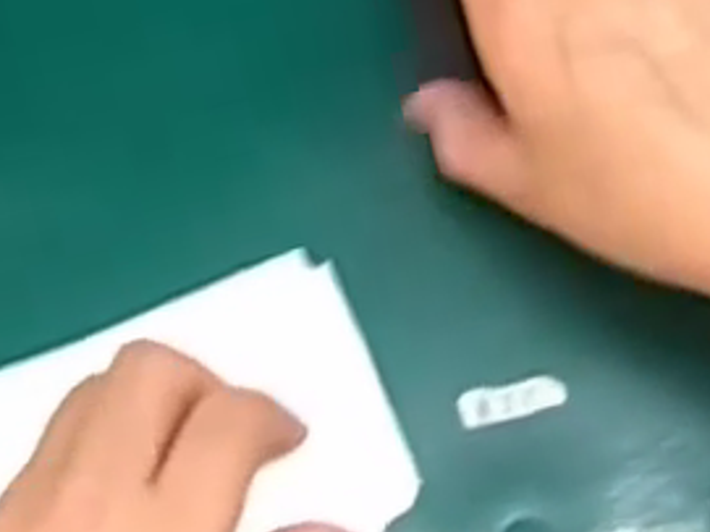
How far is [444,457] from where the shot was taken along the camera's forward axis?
1.414 feet

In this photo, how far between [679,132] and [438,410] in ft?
0.351

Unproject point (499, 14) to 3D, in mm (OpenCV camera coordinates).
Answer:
(35, -60, 388)

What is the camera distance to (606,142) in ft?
1.263

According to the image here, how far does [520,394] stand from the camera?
0.441 metres

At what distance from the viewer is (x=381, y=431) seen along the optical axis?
1.414ft

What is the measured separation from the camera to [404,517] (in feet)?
1.392

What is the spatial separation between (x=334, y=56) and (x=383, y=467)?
247 mm

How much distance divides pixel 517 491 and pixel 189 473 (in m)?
0.107

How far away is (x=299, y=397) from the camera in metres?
0.433

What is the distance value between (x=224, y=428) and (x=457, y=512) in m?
0.084

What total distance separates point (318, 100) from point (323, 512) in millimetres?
249

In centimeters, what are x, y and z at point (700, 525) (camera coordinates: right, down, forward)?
(9.4, 7.0, 43.3)

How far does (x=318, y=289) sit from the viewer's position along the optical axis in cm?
44.2

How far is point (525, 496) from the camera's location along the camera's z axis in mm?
429

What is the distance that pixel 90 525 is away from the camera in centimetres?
34.9

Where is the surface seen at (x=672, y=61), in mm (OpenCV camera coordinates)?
(74, -47, 375)
